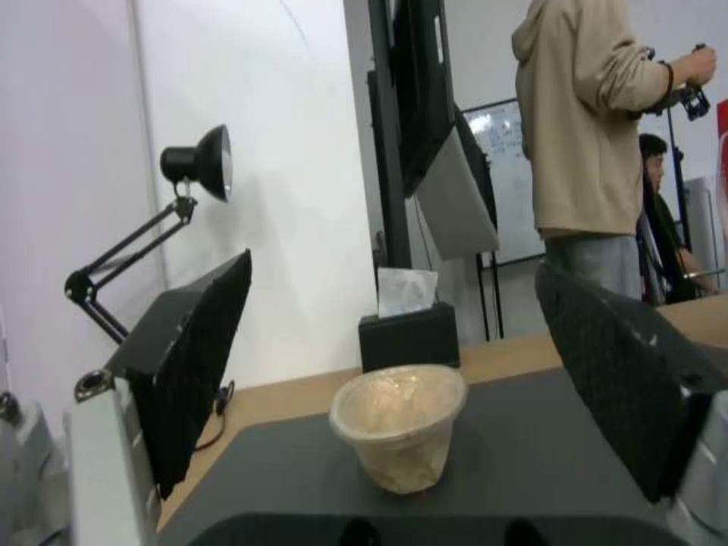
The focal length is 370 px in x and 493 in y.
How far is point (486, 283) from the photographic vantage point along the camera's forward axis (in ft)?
9.587

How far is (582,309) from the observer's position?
104 mm

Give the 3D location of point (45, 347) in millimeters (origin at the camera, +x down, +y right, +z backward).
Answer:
(143, -824, -941)

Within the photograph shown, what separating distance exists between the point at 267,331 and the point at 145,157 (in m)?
0.451

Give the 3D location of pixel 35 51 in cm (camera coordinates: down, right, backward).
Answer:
(-42.9, -84.0, -93.2)

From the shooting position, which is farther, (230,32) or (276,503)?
(230,32)

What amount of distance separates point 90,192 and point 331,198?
0.616 metres

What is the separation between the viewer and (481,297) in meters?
2.799

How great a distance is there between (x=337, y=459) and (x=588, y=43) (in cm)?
123.8

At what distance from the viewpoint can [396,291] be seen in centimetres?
78.7

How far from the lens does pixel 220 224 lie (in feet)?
3.070

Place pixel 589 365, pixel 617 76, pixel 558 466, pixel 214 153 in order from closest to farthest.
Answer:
pixel 589 365, pixel 558 466, pixel 214 153, pixel 617 76

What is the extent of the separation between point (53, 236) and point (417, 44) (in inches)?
39.69

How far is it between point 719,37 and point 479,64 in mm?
1849

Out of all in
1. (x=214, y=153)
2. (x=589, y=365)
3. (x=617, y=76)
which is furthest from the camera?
(x=617, y=76)

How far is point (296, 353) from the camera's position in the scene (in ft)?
3.036

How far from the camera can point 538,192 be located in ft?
4.403

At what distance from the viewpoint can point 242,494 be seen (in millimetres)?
441

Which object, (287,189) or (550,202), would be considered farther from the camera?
(550,202)

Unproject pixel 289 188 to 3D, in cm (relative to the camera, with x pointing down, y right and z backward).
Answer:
(-16.3, -18.5, -92.9)

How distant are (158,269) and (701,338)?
116.2cm

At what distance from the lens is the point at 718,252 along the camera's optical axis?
2775 millimetres

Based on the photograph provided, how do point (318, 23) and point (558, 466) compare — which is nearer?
point (558, 466)
